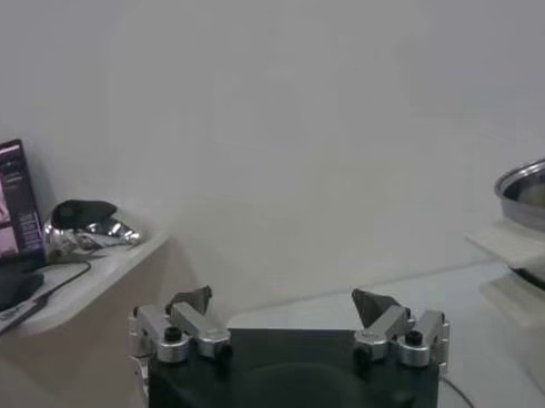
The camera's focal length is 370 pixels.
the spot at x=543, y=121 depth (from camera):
0.626 metres
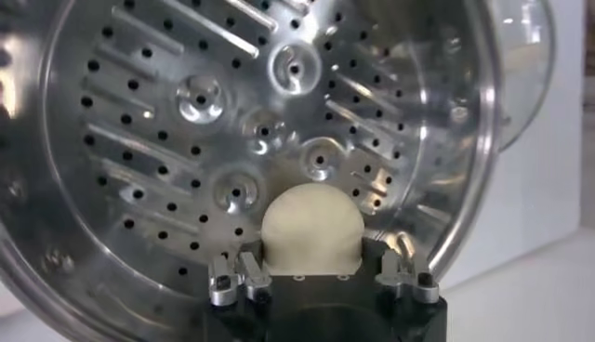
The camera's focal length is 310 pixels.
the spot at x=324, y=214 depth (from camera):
0.222 metres
